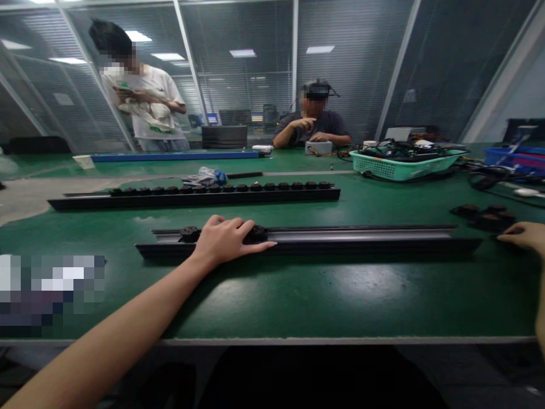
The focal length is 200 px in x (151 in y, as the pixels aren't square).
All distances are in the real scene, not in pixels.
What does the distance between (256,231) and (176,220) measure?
0.29 metres

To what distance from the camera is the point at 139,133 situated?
169.5 centimetres

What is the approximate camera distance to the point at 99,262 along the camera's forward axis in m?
0.38

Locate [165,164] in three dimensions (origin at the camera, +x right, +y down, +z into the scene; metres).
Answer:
(-0.674, -0.327, 1.315)

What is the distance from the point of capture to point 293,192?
63.6 cm

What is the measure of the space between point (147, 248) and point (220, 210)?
0.25 m

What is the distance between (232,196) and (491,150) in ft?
3.85

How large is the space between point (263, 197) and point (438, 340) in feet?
1.73

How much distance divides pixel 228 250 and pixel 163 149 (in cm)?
183.9

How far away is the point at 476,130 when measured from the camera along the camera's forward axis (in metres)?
2.60

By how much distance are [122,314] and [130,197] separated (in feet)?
1.74

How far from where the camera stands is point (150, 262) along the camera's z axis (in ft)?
1.30

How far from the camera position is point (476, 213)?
503 mm

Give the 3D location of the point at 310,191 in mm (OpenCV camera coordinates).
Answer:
(119, -53, 641)

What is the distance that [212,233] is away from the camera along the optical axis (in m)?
0.34

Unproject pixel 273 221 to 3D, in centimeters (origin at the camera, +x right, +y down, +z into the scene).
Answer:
(0.2, 5.9, 52.7)

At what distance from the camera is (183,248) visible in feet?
1.25

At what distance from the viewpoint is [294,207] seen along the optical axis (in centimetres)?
60.5
